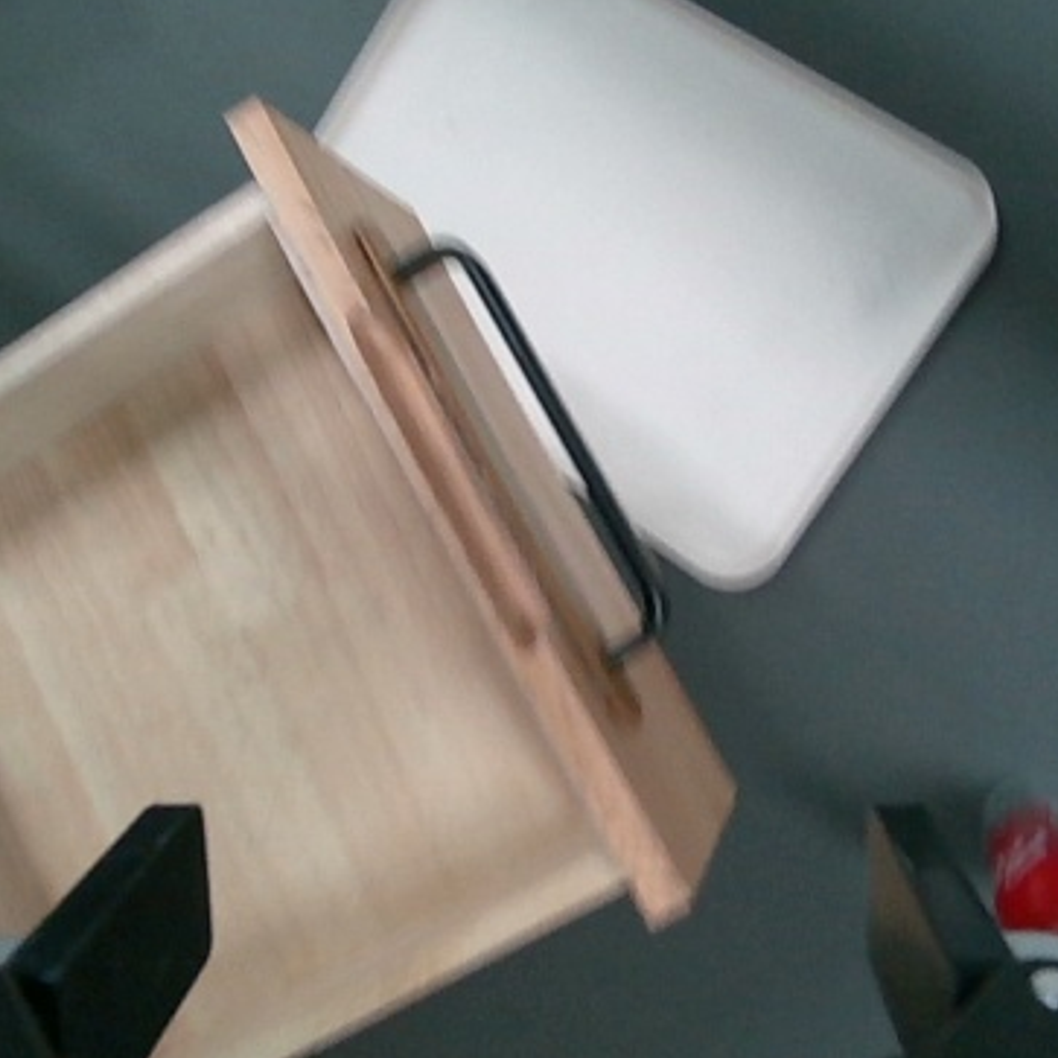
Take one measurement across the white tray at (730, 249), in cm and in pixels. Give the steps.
Real size ≈ 37.8 cm
Opposite edges: (348, 79), (888, 403)
Size in the image = √((888 − 348)² + (403 − 79)²) = 630 px
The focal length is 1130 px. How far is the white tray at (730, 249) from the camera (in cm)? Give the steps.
Distance = focal length × real size ÷ size in the image = 1130 × 37.8 ÷ 630 = 67.8 cm
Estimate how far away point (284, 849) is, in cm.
45.0
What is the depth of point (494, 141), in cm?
67.0
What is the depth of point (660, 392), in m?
0.65
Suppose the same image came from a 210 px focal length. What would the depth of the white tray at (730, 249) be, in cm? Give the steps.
Distance = focal length × real size ÷ size in the image = 210 × 37.8 ÷ 630 = 12.6 cm
